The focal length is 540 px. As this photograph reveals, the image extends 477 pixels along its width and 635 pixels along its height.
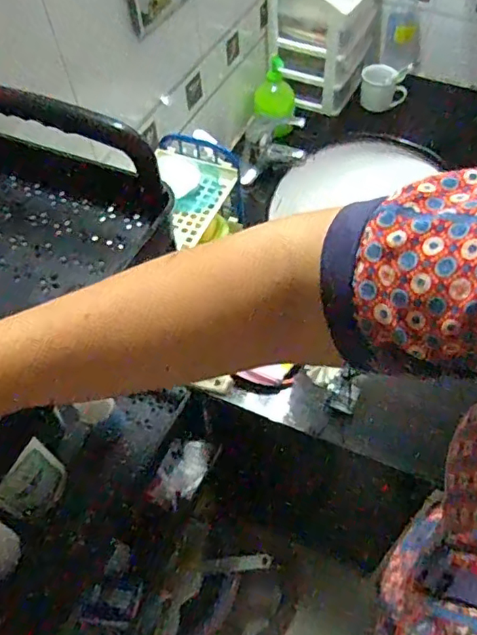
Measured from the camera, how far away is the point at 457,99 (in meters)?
1.23

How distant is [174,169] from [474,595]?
0.72 m

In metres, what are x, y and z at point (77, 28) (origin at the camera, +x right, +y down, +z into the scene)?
(-0.300, -0.555, 1.009)

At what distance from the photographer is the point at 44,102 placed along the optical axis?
41.2 centimetres

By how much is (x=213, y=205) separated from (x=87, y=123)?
423 mm

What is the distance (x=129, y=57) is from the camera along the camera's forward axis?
1.06m

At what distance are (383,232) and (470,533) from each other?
17.6 centimetres

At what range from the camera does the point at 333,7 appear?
1007mm

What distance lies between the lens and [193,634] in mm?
1149

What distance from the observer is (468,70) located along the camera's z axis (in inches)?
45.71

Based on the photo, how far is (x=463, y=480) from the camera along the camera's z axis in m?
0.32

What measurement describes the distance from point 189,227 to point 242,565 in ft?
2.29

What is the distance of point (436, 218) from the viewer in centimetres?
25.2

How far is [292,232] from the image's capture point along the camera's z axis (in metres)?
0.29

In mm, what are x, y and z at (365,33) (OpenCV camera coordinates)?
(281, -628, 1106)

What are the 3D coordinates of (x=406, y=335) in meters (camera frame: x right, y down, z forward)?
(0.085, 0.007, 0.263)
